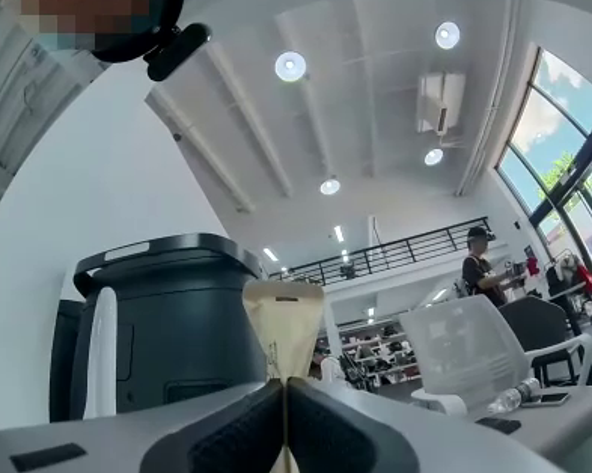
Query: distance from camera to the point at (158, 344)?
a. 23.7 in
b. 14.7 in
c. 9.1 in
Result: b. 14.7 in
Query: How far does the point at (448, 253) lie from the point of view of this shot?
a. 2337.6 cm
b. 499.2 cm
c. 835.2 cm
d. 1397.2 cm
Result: b. 499.2 cm
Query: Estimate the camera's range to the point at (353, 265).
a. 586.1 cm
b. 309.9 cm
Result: a. 586.1 cm
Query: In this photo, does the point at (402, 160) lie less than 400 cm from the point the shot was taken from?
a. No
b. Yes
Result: a. No
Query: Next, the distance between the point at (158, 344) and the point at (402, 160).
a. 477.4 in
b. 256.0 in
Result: b. 256.0 in
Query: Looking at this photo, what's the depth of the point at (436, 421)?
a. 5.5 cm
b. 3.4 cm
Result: a. 5.5 cm
